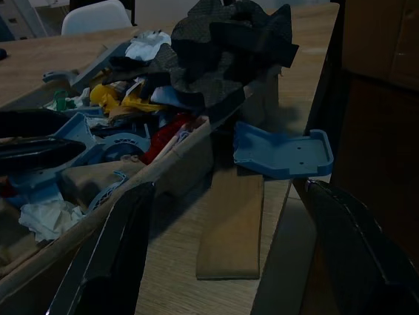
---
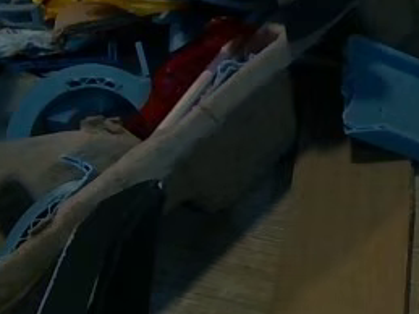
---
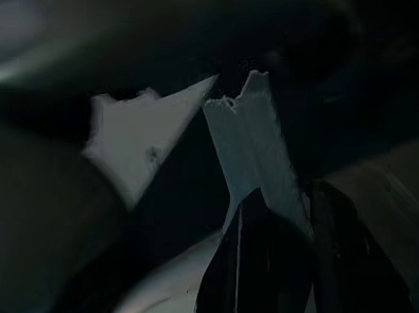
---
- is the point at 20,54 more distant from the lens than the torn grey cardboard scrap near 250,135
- Yep.
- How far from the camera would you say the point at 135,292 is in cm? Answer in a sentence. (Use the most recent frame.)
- Judging by eye, the point at 135,292 is 19.1 cm from the camera.
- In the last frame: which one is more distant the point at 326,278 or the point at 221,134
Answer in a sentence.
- Of the point at 326,278 and the point at 221,134, the one farther from the camera is the point at 221,134.
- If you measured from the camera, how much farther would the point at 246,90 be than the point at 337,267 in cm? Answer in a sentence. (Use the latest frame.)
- The depth offset of the point at 246,90 relative to the point at 337,267 is 2.4 cm.
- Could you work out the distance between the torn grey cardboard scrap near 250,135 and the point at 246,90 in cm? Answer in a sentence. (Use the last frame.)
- A string stretched from the torn grey cardboard scrap near 250,135 to the point at 246,90 would measure 1.0 cm.
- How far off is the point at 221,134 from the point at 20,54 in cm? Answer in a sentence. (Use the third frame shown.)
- In the real scene, the point at 20,54 and the point at 221,134 are separated by 15.4 cm, point to point.
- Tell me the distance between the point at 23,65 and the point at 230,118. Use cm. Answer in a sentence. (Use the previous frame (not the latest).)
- The actual distance between the point at 23,65 and the point at 230,118 is close to 11.0 cm.
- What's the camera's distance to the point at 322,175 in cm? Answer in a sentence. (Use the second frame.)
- Measured from the camera, the point at 322,175 is 21.3 cm away.
